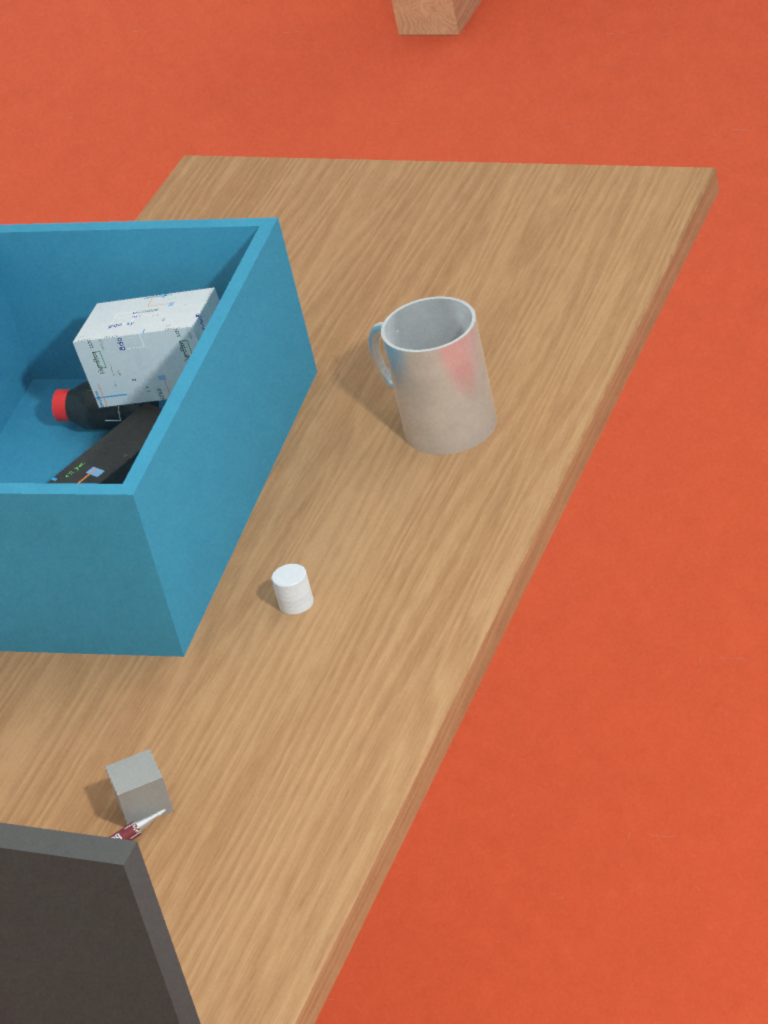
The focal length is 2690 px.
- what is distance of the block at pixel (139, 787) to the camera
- ~2.04 metres
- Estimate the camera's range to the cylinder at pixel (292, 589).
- ~2.21 metres
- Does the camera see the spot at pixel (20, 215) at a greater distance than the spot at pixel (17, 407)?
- yes
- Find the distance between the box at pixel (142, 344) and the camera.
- ~2.39 metres
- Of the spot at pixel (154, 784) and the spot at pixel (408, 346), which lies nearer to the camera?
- the spot at pixel (154, 784)
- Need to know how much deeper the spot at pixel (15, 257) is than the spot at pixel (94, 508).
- ~0.37 metres
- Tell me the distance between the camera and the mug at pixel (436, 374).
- ~2.31 metres
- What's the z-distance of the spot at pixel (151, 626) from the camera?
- ~2.20 metres
